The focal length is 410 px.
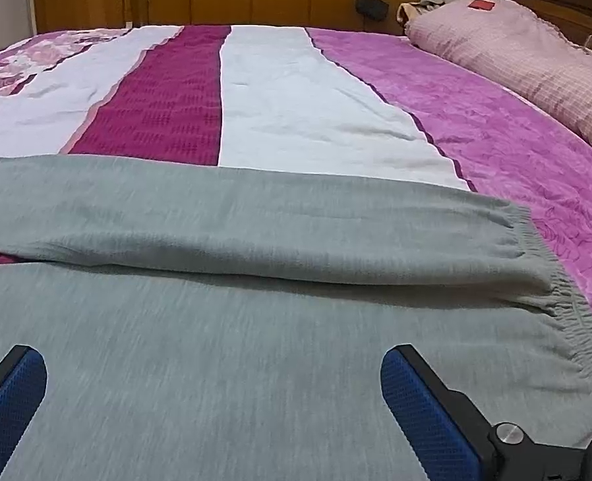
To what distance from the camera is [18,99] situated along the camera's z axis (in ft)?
1.764

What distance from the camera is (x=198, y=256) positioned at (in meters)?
0.267

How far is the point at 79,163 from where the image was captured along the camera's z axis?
0.380 m

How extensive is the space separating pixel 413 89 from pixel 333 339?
0.645 m

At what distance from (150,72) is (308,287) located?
2.061 feet

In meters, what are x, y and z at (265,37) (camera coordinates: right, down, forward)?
(-0.074, -0.637, 1.161)

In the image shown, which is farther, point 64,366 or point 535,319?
point 535,319

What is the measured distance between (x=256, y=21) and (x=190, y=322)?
274.2 centimetres

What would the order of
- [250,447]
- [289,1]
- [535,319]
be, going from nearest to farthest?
1. [250,447]
2. [535,319]
3. [289,1]

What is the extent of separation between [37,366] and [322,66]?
0.855 meters

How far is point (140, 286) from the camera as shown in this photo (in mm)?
251

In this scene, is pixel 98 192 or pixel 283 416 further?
pixel 98 192

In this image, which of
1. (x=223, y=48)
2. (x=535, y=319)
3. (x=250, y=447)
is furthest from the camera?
(x=223, y=48)

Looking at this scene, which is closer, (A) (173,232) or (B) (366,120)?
(A) (173,232)

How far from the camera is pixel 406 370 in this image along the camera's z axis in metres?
0.101

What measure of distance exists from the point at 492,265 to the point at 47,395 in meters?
0.308

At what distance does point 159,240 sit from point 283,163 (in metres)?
0.194

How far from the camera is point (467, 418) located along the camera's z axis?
77 millimetres

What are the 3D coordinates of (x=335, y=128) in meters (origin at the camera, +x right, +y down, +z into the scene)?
(0.054, -0.144, 0.515)

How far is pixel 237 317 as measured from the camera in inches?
9.50

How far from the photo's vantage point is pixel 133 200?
332 millimetres

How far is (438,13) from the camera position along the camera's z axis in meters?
1.285

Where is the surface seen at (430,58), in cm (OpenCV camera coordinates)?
(44.5, -55.8, 114.0)
